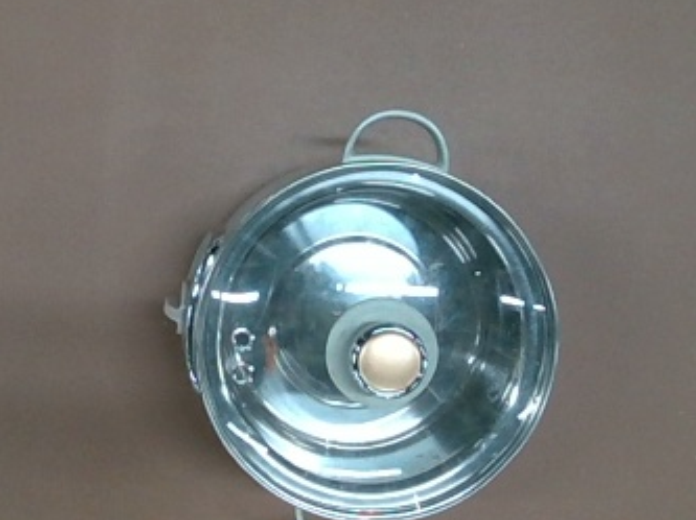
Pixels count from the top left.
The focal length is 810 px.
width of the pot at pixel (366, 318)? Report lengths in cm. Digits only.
24.6
